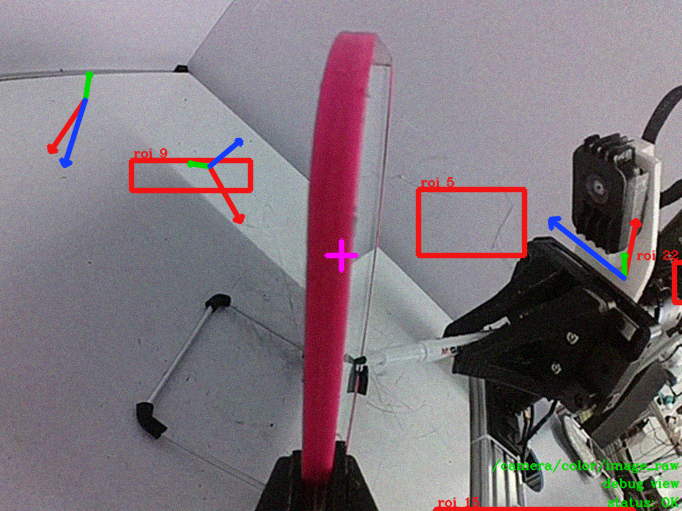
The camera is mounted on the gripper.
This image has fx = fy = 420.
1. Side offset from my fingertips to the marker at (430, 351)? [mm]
Estimate: 50 millimetres to the right.
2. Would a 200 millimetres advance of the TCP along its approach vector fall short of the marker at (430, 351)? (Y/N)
N
